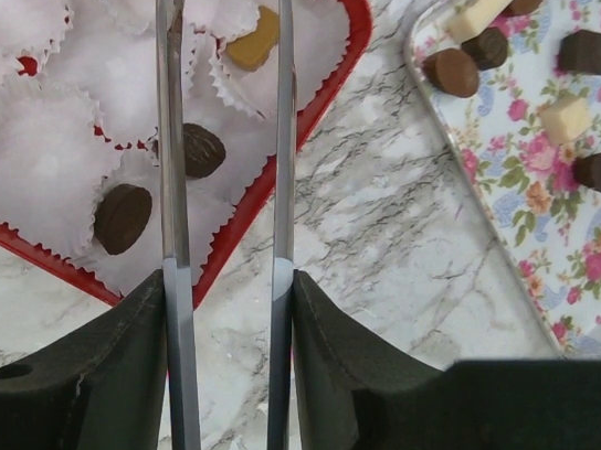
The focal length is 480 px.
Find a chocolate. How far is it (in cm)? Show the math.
Position in the image: (124, 211)
Opposite edges: (105, 249), (137, 186)
Size in the image = √((137 - 105)² + (249 - 186)²) = 71 px
Real size ≈ 3.5 cm
Distance = focal length · real size / size in the image = 480 · 3.5 / 71 = 23.7 cm
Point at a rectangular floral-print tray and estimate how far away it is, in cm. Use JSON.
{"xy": [599, 275], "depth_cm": 36.9}
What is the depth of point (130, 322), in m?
0.099
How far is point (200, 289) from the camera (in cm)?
22.0
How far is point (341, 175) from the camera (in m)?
0.295
